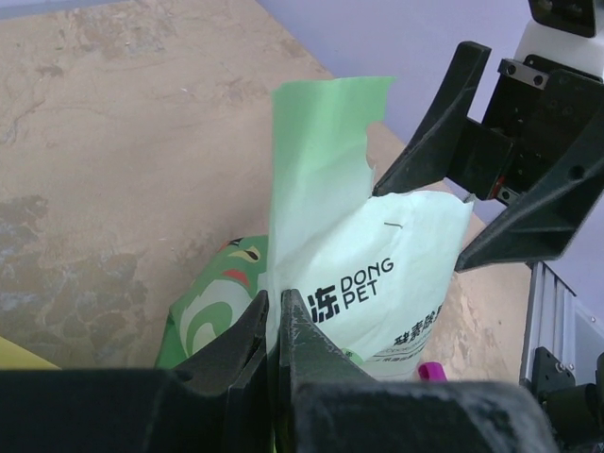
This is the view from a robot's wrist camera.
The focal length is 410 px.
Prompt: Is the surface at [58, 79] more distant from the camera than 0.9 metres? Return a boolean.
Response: false

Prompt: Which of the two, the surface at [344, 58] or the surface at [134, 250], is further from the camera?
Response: surface at [344, 58]

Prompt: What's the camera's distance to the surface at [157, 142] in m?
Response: 0.416

